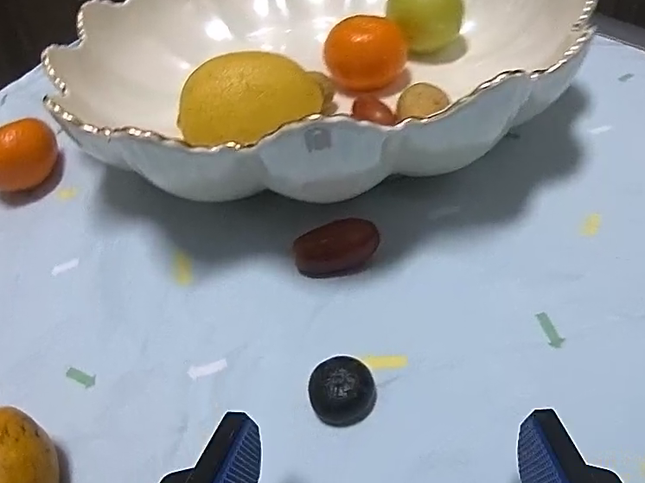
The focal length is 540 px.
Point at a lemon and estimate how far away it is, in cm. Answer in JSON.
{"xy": [245, 97], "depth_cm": 19.7}
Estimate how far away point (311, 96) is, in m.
0.213
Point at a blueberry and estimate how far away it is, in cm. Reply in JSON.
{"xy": [341, 390], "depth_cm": 16.0}
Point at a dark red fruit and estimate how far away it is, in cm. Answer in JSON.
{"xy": [336, 245], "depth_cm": 19.7}
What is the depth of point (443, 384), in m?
0.170
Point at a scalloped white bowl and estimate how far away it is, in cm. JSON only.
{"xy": [243, 169], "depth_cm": 17.2}
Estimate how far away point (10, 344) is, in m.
0.181
